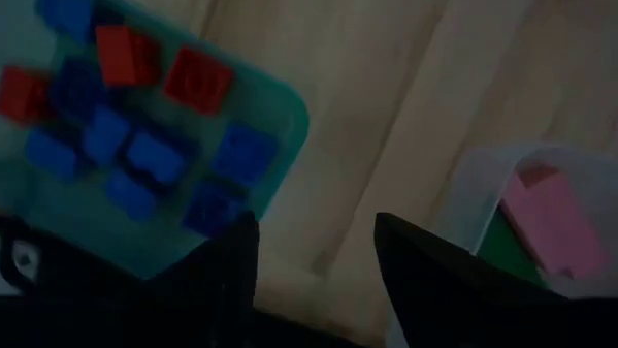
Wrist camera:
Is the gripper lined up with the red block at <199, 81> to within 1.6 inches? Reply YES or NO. NO
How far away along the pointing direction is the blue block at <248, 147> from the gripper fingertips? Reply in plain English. In the gripper's forward direction, the gap from the tips to the blue block at <248, 147> measures 4.0 inches.
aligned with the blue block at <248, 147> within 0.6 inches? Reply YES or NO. NO
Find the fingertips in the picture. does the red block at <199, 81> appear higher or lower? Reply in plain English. The red block at <199, 81> is higher in the picture.
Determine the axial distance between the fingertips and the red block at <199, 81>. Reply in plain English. In the gripper's forward direction, the gap from the tips to the red block at <199, 81> measures 4.4 inches.
